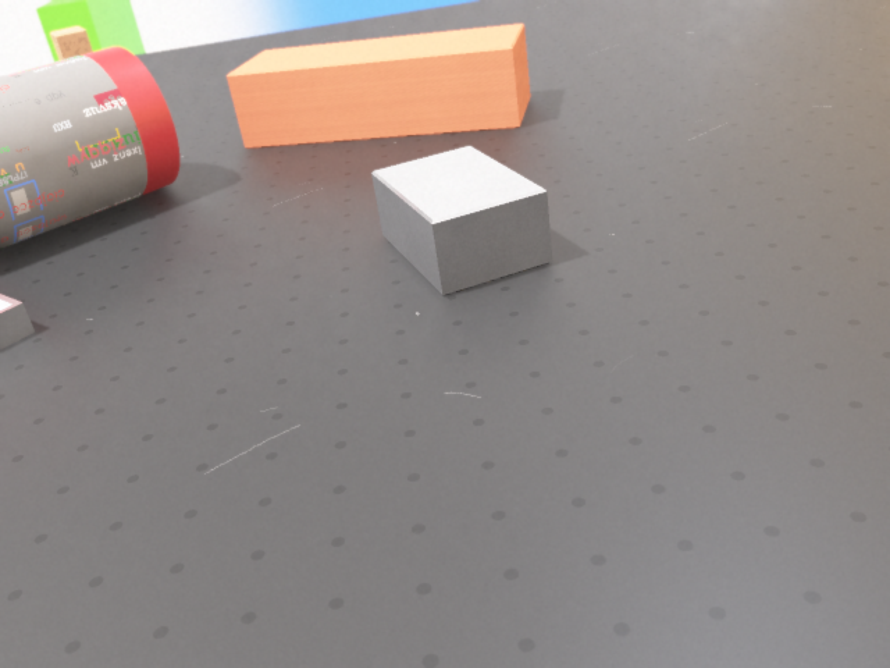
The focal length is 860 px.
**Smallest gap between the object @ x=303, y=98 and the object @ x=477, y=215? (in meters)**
0.092

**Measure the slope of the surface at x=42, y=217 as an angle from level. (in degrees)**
50

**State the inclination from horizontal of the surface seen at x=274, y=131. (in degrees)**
90

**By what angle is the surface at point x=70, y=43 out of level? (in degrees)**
90

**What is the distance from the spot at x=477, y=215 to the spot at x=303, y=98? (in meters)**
0.181

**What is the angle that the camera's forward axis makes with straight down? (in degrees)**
61

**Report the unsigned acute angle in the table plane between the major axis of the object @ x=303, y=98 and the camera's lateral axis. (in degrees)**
11

